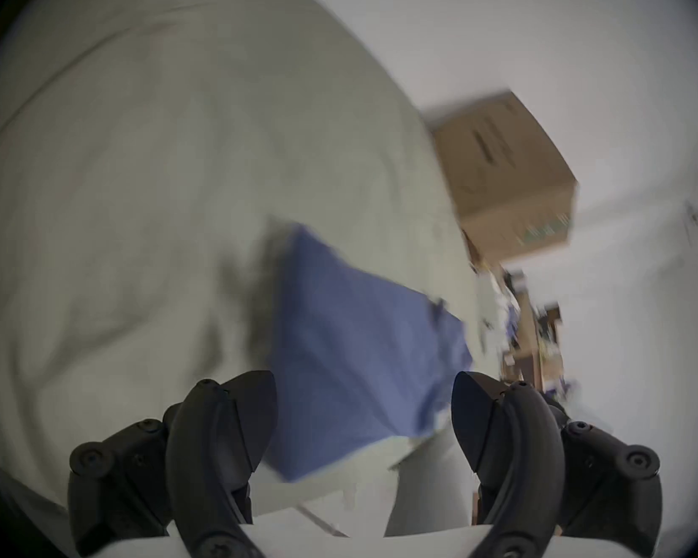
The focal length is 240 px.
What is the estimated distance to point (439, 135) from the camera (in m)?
1.029

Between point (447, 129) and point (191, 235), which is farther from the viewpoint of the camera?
point (447, 129)

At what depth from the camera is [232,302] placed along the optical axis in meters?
0.143

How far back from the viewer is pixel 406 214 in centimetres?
39.4

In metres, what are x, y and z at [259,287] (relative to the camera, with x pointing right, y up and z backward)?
(-0.063, -0.006, -0.162)

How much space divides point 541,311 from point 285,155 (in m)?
3.198

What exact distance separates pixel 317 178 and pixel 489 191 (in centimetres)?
83.0

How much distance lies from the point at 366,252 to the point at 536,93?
1.254 metres

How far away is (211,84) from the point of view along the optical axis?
0.474 feet

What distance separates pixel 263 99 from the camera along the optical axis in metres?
0.191

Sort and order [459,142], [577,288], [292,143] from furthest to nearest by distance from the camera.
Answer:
[577,288]
[459,142]
[292,143]

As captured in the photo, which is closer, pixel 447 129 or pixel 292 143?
pixel 292 143

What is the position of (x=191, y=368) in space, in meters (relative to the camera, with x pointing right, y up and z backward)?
(-0.091, -0.051, -0.113)

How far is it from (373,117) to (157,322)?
0.485 metres

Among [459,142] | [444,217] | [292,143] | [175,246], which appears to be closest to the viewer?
[175,246]

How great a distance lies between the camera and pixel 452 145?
0.963 meters

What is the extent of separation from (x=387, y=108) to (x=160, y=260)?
0.607 meters

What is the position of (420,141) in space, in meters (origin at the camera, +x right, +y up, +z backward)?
(0.234, 0.459, -0.687)

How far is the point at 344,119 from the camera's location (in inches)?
12.21

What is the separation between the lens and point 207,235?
13.7cm

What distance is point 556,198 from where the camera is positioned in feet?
1.936

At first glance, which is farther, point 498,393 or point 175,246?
point 175,246

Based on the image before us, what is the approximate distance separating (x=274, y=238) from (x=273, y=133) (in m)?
0.109
